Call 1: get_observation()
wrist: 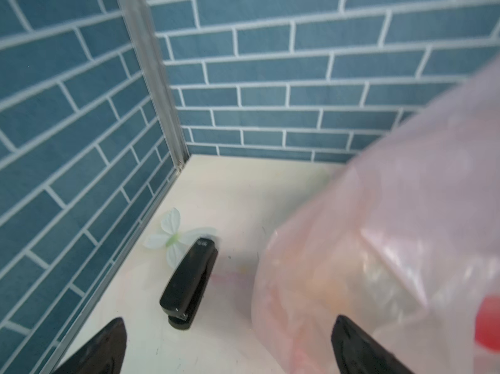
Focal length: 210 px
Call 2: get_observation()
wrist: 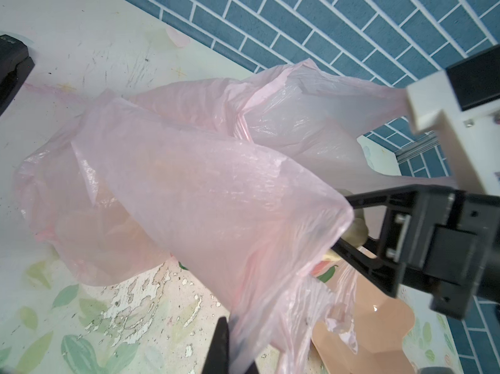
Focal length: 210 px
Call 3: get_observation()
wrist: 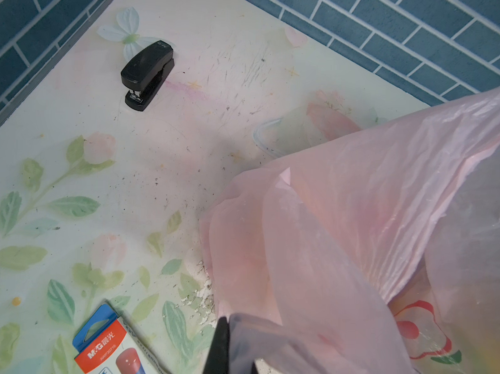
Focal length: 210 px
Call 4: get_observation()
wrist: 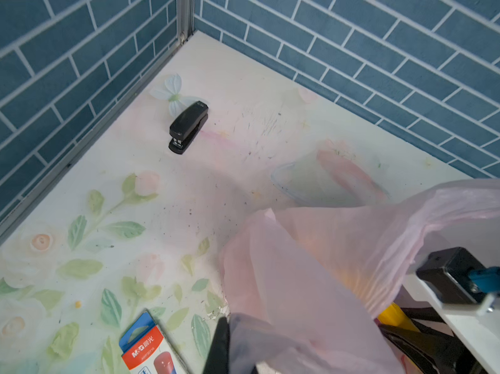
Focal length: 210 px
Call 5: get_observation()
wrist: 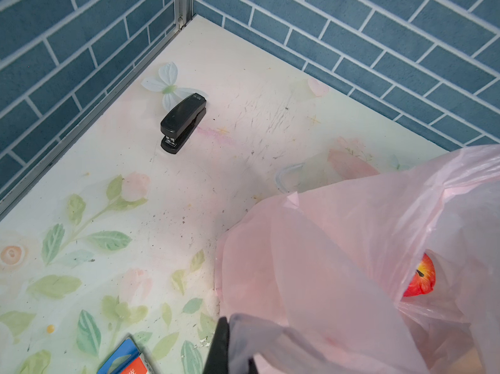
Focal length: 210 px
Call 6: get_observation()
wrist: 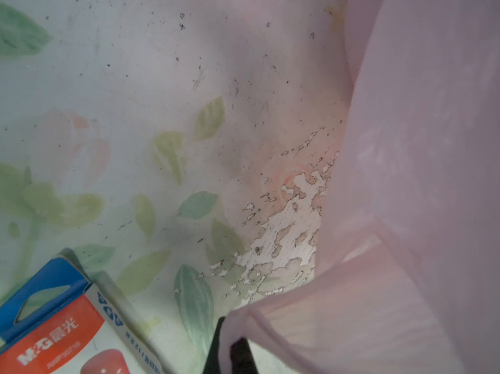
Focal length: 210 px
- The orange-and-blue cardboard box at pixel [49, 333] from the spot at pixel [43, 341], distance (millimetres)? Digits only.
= 4
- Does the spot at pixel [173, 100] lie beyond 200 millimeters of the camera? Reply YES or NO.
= NO
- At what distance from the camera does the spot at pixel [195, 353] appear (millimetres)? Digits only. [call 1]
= 215
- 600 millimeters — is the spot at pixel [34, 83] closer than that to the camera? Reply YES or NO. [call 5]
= YES
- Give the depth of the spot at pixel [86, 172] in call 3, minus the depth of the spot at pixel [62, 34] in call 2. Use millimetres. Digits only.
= -73
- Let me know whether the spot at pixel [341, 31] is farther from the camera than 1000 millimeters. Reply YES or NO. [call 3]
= NO
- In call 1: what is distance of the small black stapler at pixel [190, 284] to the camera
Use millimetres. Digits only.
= 228
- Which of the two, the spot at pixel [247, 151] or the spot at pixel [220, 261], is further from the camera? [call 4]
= spot at pixel [247, 151]
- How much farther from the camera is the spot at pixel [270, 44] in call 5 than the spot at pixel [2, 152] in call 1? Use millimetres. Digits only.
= 341
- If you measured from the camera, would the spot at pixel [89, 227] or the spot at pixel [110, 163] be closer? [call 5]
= spot at pixel [89, 227]
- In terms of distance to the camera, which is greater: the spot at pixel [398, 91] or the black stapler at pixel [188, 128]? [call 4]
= spot at pixel [398, 91]
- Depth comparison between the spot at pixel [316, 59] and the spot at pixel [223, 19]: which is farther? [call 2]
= spot at pixel [316, 59]
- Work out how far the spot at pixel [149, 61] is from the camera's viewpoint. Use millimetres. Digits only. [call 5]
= 415
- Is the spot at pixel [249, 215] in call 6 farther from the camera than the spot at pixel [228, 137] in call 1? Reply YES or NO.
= NO
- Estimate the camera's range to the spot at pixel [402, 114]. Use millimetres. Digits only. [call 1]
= 400
